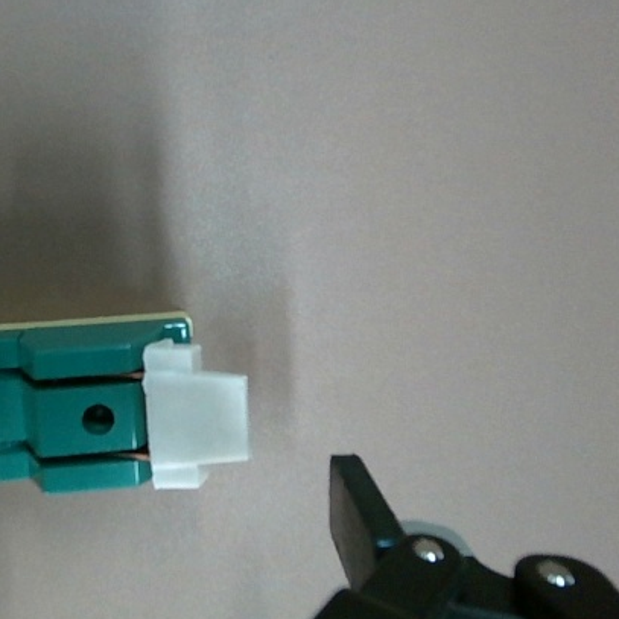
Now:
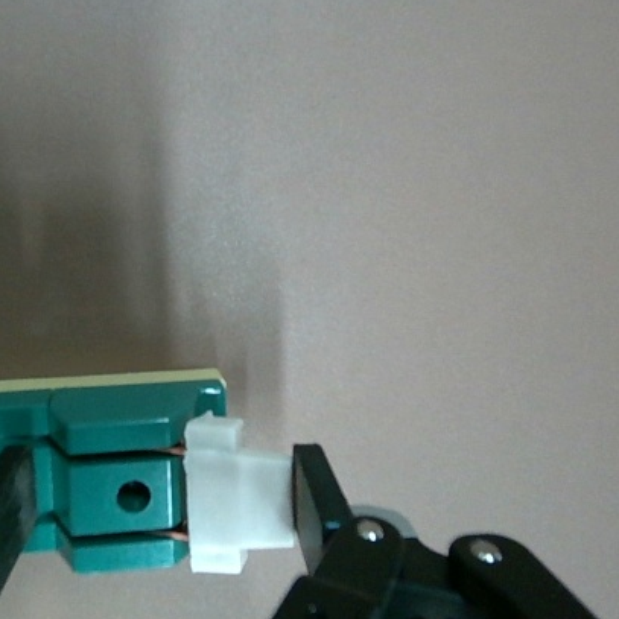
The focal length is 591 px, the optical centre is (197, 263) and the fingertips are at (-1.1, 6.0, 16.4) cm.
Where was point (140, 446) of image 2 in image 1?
[103, 371]
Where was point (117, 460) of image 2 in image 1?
[82, 385]
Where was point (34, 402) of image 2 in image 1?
[5, 338]
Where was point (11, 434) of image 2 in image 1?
out of view
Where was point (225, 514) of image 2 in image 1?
[183, 432]
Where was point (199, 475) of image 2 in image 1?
[158, 395]
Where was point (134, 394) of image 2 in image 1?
[102, 330]
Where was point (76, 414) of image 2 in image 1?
[43, 343]
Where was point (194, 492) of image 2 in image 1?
[153, 412]
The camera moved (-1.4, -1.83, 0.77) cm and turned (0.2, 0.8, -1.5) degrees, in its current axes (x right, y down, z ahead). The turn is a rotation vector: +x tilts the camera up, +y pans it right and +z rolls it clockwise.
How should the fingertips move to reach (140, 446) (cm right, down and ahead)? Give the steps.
In image 1: (103, 371)
Lens distortion: small
Corrected for the turn = (103, 371) rotated by (-0.2, -0.8, 1.5) degrees = (92, 371)
Shift in y = 371 - 446 = -75 px
Pixels from centre = 371 - 263 = 108 px
Depth = (focal length * move down - pixels from centre * move ahead) / shift = (591 * (-1.83) - 108 * 0.77) / (-75) = (-1081.53 - 83.16) / (-75) = -1164.69 / (-75) = 15.5 cm
Right of the camera = (x - centre x) * depth / focal length = (140 - 197) * 15.5 / 591 = -1.5 cm
Down from the camera = (y - centre y) * depth / focal length = (446 - 263) * 15.5 / 591 = 4.8 cm
From the fingertips = (right, down, depth) - fingertips = (-1.5, 4.8, 15.5) - (-1.1, 6.0, 16.4) = (-0.4, -1.2, -0.9) cm
Between the fingers? maybe
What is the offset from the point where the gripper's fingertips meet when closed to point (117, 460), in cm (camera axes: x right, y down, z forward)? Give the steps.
In image 1: (82, 385)
Lens distortion: small
Corrected for the turn = (82, 385) rotated by (-0.2, -0.8, 1.5) degrees = (70, 384)
Shift in y = 384 - 460 = -76 px
Pixels from centre = 384 - 263 = 121 px
Depth = (focal length * move down - pixels from centre * move ahead) / shift = (591 * (-1.83) - 121 * 0.77) / (-76) = (-1081.53 - 93.17) / (-76) = -1174.7 / (-76) = 15.5 cm
Right of the camera = (x - centre x) * depth / focal length = (117 - 197) * 15.5 / 591 = -2.1 cm
Down from the camera = (y - centre y) * depth / focal length = (460 - 263) * 15.5 / 591 = 5.2 cm
From the fingertips = (right, down, depth) - fingertips = (-2.1, 5.2, 15.5) - (-1.1, 6.0, 16.4) = (-1.0, -0.8, -0.9) cm
Between the fingers? yes
